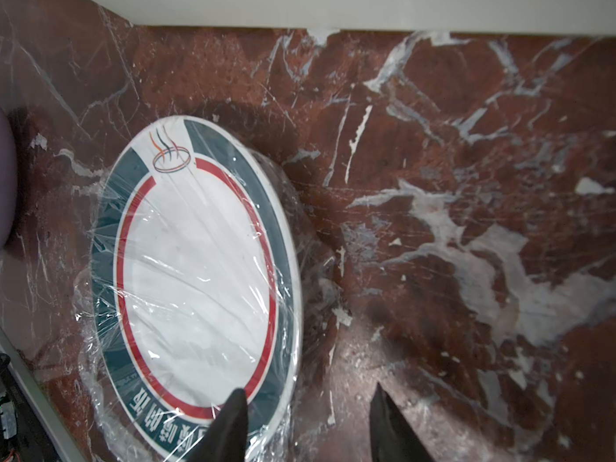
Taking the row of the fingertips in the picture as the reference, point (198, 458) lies below it.
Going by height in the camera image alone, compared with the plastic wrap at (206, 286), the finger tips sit lower.
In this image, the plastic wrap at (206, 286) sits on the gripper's left.
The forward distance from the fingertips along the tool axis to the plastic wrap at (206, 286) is 7.7 centimeters.
